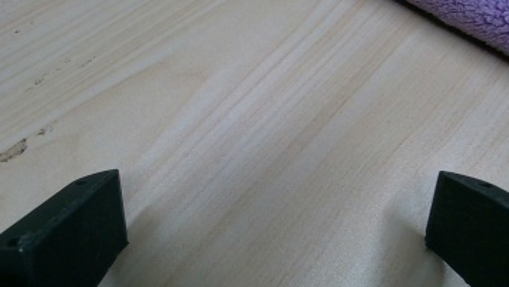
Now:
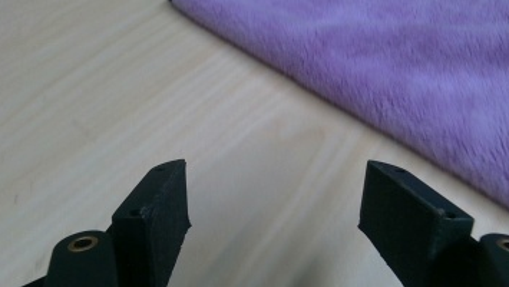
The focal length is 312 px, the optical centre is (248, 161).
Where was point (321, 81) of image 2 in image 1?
out of view
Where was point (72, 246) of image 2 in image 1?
on the gripper
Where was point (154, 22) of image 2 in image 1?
out of view
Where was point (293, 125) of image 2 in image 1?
out of view
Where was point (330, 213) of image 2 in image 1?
[331, 49]
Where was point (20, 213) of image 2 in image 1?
[21, 44]
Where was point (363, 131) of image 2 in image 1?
out of view
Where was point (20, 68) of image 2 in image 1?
out of view
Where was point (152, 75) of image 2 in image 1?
out of view
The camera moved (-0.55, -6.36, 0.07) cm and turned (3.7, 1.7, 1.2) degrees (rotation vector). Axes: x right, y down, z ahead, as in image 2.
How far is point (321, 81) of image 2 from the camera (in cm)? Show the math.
Same point in image 1: out of view, so can't triangulate
Depth ≈ 16.7 cm
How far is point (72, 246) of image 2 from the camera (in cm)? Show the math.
Same point in image 1: it moves with the camera, so can't triangulate
Depth ≈ 6.6 cm
